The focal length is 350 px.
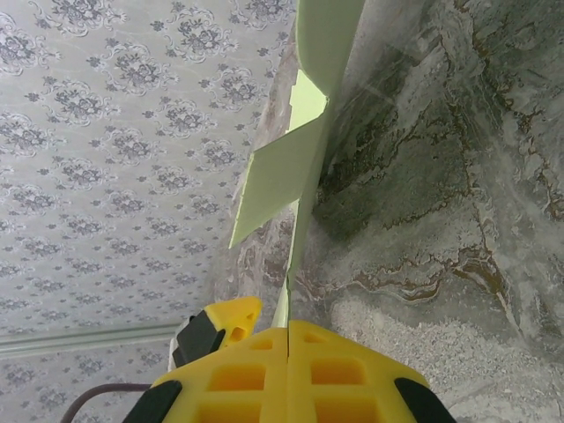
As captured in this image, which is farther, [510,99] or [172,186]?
[172,186]

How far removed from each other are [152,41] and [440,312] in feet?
1.340

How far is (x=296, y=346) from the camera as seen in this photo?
77 mm

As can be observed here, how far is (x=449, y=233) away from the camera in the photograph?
205 mm

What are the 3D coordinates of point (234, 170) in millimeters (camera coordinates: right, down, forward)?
(-81, -69, 577)

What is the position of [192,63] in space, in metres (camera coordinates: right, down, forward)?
(-0.114, -0.187, 0.432)

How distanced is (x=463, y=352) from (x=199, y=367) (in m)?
0.179

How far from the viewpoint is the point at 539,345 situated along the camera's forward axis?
160mm

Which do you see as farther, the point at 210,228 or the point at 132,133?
the point at 210,228

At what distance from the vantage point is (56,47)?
1.242 feet

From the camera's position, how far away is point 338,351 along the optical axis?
75mm

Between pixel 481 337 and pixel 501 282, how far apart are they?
0.110ft

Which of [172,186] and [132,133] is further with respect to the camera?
[172,186]

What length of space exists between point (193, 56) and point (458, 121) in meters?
0.341

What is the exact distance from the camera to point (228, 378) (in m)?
0.072

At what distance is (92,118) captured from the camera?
448 mm

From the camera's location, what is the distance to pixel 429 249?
0.716 feet
